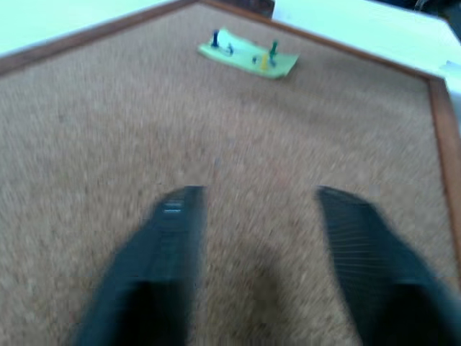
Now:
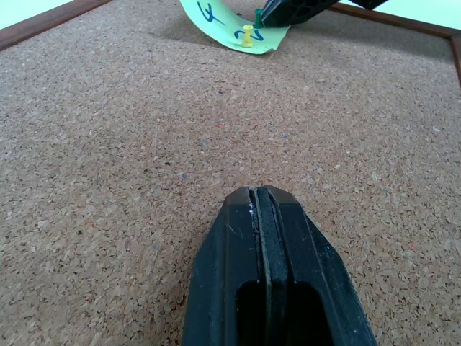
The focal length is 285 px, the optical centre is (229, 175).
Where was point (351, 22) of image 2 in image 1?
[348, 59]
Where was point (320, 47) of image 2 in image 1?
[321, 76]
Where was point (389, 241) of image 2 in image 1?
hidden
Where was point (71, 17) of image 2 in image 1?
[117, 32]
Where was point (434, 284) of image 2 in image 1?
hidden
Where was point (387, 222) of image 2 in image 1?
hidden
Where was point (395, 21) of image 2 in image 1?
[384, 62]
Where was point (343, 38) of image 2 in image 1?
[340, 71]
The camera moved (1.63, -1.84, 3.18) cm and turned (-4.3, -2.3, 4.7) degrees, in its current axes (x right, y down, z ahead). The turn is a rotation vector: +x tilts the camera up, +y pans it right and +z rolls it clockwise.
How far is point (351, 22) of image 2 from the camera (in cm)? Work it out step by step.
In image 1: (348, 59)
Lens distortion: small
Corrected for the turn = (348, 59) rotated by (4.3, 2.3, -4.7) degrees = (355, 20)
Disparity in x = 355 - 351 = 4 px, too small to triangulate
Estimated depth ≈ 23.6 cm
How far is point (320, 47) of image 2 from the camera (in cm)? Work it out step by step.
In image 1: (321, 76)
Lens distortion: small
Corrected for the turn = (321, 76) rotated by (4.3, 2.3, -4.7) degrees = (327, 42)
Disparity in x = 327 - 320 = 7 px, too small to triangulate
Estimated depth ≈ 20.0 cm
